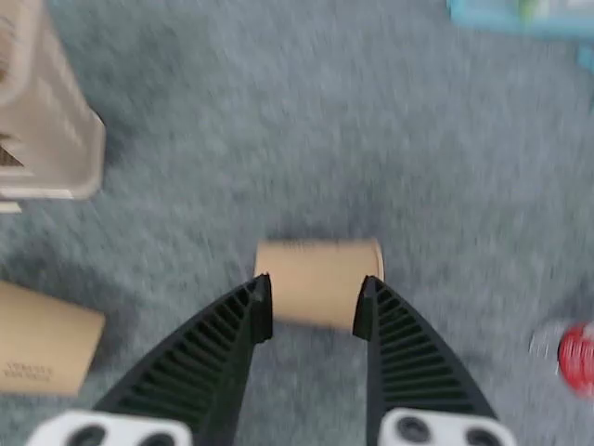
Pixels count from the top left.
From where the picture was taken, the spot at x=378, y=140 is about 379 millimeters away.
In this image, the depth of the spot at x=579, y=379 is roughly 340 millimeters.
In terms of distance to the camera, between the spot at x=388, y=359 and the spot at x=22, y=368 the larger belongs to the spot at x=22, y=368.
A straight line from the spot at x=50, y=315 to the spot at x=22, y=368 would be 32 millimeters long.
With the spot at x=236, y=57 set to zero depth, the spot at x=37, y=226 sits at -56 millimeters.
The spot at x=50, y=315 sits 257 millimeters from the camera.
